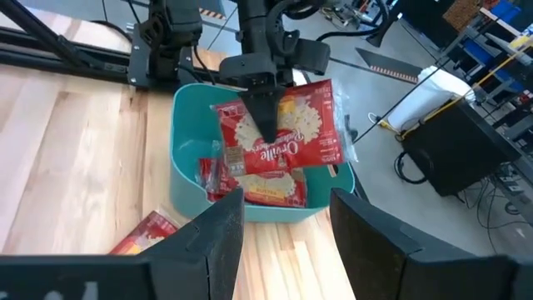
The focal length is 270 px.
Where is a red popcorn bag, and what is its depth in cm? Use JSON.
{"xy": [313, 142], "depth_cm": 32.6}
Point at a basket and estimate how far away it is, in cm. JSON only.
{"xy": [195, 132], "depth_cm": 46.8}
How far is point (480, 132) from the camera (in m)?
1.884
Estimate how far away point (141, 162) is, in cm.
42.4
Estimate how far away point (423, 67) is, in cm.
406.0
